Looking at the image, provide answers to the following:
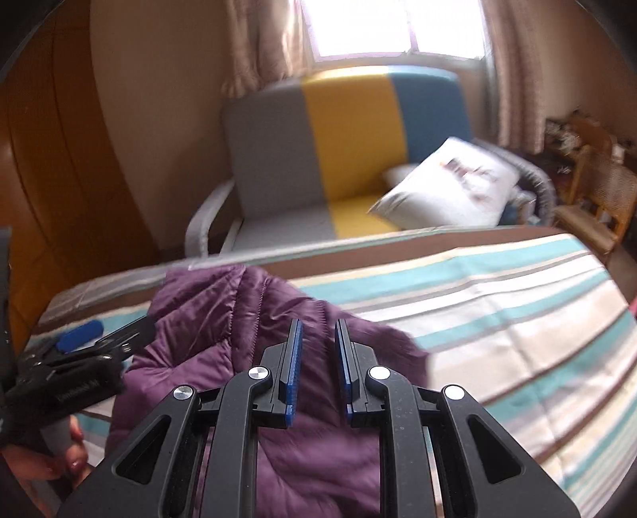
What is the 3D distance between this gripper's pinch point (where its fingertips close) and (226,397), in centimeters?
7.3

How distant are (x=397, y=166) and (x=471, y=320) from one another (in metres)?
0.876

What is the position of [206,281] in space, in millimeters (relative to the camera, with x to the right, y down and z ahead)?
(-111, 15, 225)

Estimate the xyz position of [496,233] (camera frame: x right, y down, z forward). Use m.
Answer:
(0.321, -0.059, 0.356)

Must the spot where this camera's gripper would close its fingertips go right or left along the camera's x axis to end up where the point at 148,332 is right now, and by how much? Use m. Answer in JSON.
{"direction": "left", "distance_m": 0.112}

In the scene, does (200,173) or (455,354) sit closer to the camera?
(455,354)

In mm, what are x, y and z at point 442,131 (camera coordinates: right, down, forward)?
(557, -603, 879)

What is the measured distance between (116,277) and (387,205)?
762 mm

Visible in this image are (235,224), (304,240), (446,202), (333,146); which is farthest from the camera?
(235,224)

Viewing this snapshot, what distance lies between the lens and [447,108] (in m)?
0.832

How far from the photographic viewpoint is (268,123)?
86.9 centimetres

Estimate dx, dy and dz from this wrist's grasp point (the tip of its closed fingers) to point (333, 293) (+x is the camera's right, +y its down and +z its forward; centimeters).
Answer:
(1.9, -0.1, 19.5)

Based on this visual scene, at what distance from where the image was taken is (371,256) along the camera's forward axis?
14.43 inches

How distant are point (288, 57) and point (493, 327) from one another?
1220mm

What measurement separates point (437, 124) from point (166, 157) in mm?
1474

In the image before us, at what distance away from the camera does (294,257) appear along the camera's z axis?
0.395 meters

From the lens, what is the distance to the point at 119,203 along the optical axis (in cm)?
119.2

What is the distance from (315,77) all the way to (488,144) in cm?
89.1

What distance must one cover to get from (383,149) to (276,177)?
0.464 meters

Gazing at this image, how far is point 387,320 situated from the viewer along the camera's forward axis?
27.5 cm

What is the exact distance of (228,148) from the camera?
2.993 ft

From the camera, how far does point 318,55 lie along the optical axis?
0.926 metres

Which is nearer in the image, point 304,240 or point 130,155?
point 304,240

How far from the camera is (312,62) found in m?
0.937

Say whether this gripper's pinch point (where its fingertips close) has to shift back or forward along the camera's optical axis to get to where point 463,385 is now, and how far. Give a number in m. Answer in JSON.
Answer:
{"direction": "forward", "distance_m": 0.063}

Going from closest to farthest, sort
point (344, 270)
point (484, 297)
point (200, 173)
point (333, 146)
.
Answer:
point (484, 297) < point (344, 270) < point (333, 146) < point (200, 173)

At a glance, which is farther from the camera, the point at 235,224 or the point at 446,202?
the point at 235,224
